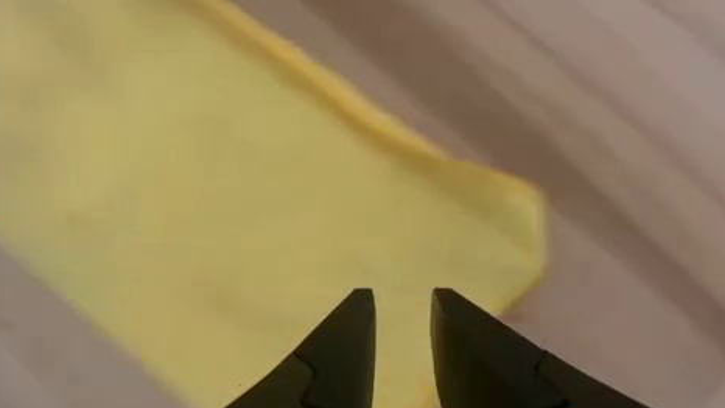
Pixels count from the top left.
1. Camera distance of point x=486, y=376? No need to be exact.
Estimated at 8 cm.
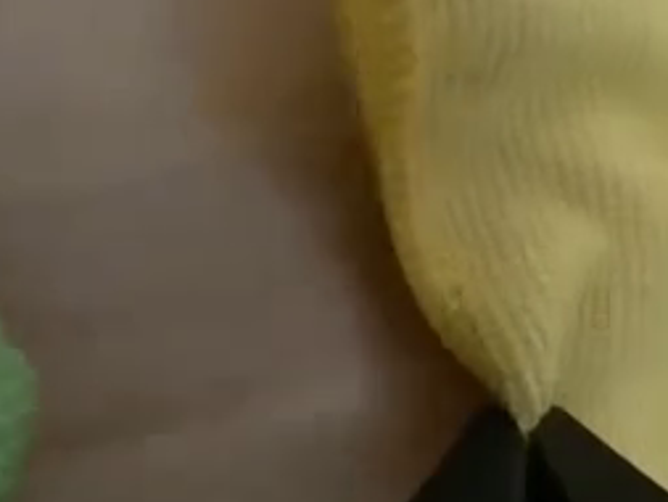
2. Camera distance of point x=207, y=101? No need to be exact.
Estimated at 10 cm.
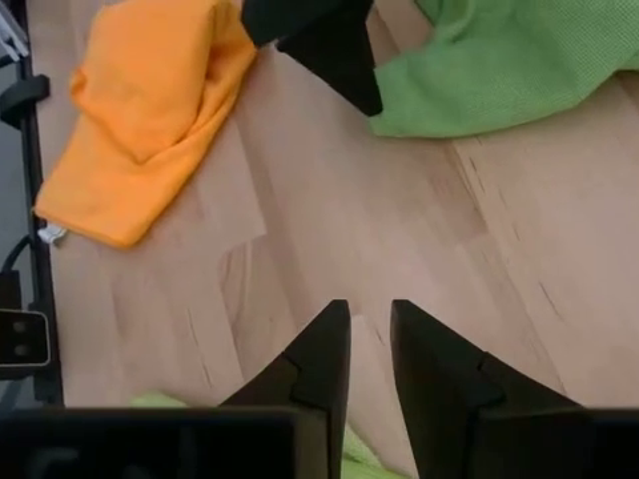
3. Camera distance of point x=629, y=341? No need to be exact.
Estimated at 23 cm.
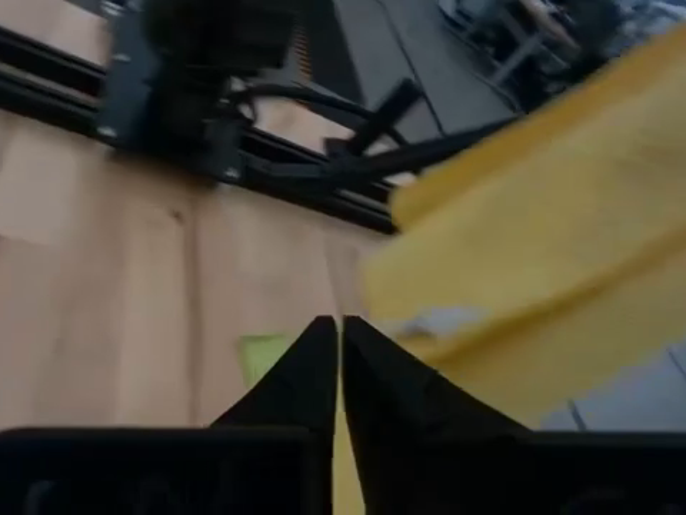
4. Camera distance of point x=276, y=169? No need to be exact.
Estimated at 45 cm.
